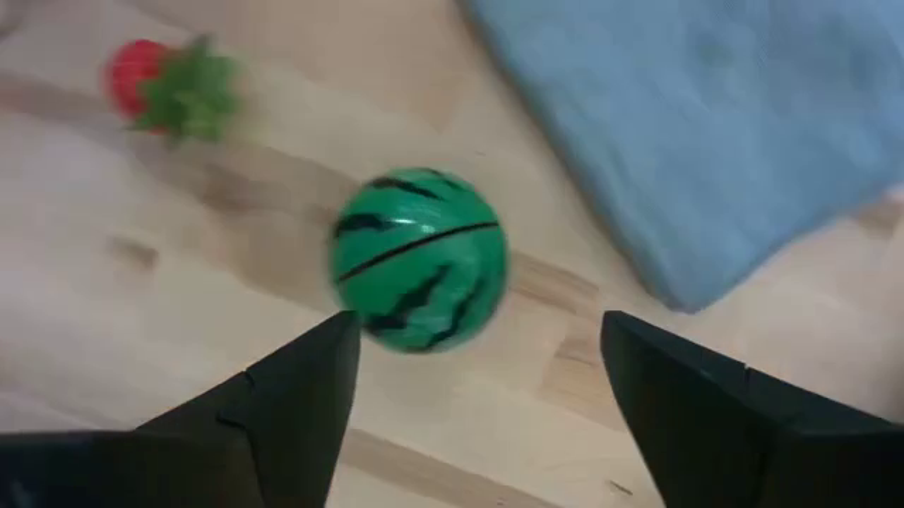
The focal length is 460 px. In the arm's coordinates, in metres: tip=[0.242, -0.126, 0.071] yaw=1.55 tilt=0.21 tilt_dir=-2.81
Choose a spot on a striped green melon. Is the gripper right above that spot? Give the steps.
Striped green melon: pixel (421, 260)
Going straight down, the gripper lands at: (493, 296)
Offset right in the picture ≈ -0.020 m
Offset up in the picture ≈ 0.013 m
Picture right, in the arm's axes = (cos(yaw), sin(yaw)) = (cos(1.55), sin(1.55)) = (0.021, 1.000)
Picture up, in the arm's axes = (-sin(yaw), cos(yaw)) = (-1.000, 0.021)
Move = offset right * picture right + offset up * picture up = -0.020 * (0.021, 1.000) + 0.013 * (-1.000, 0.021) = (-0.013, -0.020) m
Target = tip + move = (0.242, -0.126) + (-0.013, -0.020) = (0.229, -0.146) m
Length of the move = sqrt((-0.013)^2 + (-0.020)^2) = 0.024 m
Lined up (within 0.02 m)? 0.024 >= 0.02, so no
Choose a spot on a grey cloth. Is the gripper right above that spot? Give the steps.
Grey cloth: pixel (706, 115)
Going straight down, the gripper lands at: (493, 296)
Offset right in the picture ≈ 0.079 m
Offset up in the picture ≈ 0.060 m
Picture right, in the arm's axes = (cos(yaw), sin(yaw)) = (cos(1.55), sin(1.55)) = (0.021, 1.000)
Picture up, in the arm's axes = (-sin(yaw), cos(yaw)) = (-1.000, 0.021)
Move = offset right * picture right + offset up * picture up = 0.079 * (0.021, 1.000) + 0.060 * (-1.000, 0.021) = (-0.058, 0.080) m
Target = tip + move = (0.242, -0.126) + (-0.058, 0.080) = (0.184, -0.046) m
Length of the move = sqrt((-0.058)^2 + 0.080^2) = 0.099 m
Lined up (within 0.02 m)? 0.099 >= 0.02, so no
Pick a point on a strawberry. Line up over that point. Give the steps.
Strawberry: pixel (168, 78)
Going straight down, the gripper lands at: (493, 296)
Offset right in the picture ≈ -0.110 m
Offset up in the picture ≈ 0.070 m
Picture right, in the arm's axes = (cos(yaw), sin(yaw)) = (cos(1.55), sin(1.55)) = (0.021, 1.000)
Picture up, in the arm's axes = (-sin(yaw), cos(yaw)) = (-1.000, 0.021)
Move = offset right * picture right + offset up * picture up = -0.110 * (0.021, 1.000) + 0.070 * (-1.000, 0.021) = (-0.072, -0.109) m
Target = tip + move = (0.242, -0.126) + (-0.072, -0.109) = (0.170, -0.235) m
Length of the move = sqrt((-0.072)^2 + (-0.109)^2) = 0.131 m
Lined up already (within 0.02 m)? 0.131 >= 0.02, so no
